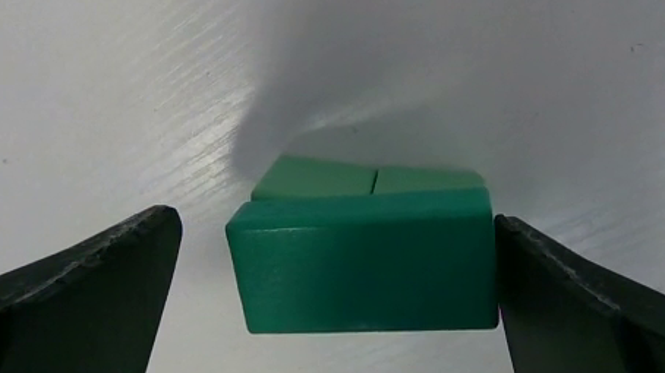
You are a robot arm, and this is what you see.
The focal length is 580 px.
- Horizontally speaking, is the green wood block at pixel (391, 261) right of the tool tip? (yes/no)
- Yes.
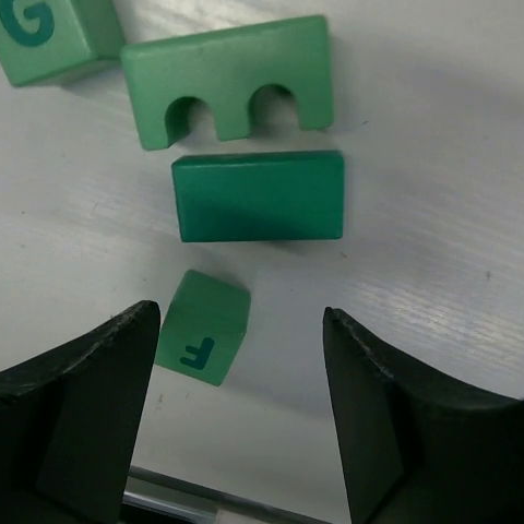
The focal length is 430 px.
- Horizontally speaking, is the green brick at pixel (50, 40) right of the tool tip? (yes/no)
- No.
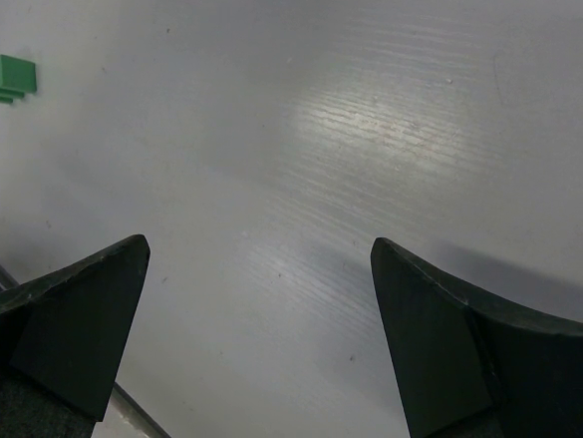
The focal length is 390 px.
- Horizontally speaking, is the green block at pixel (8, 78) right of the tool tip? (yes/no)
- No.
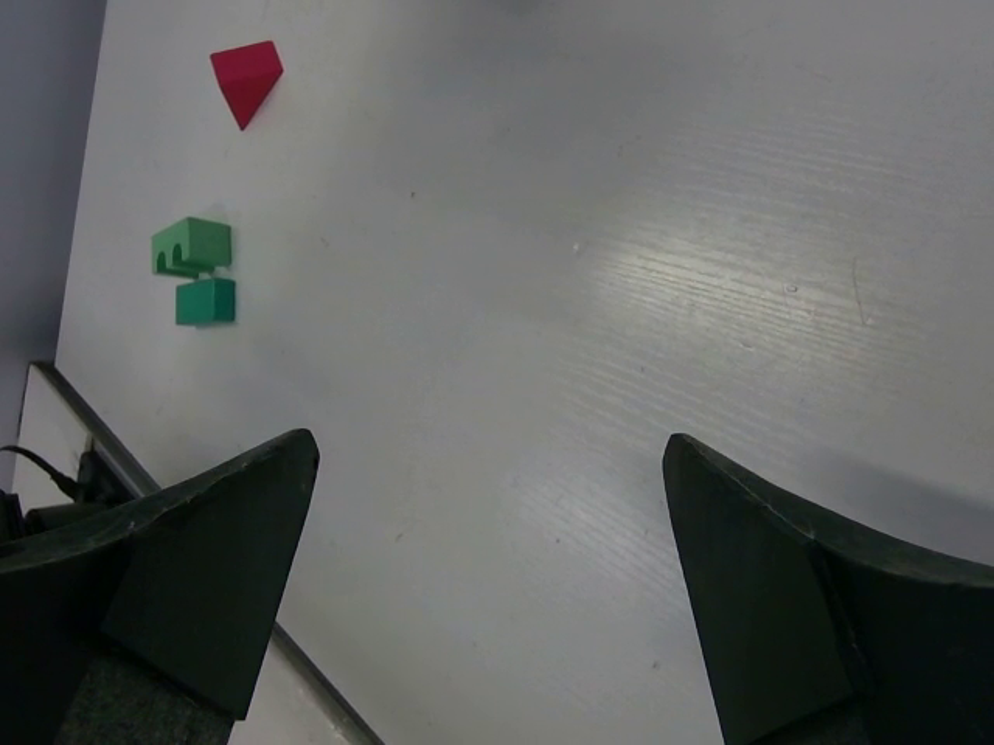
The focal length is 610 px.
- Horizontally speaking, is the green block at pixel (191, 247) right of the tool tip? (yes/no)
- No.
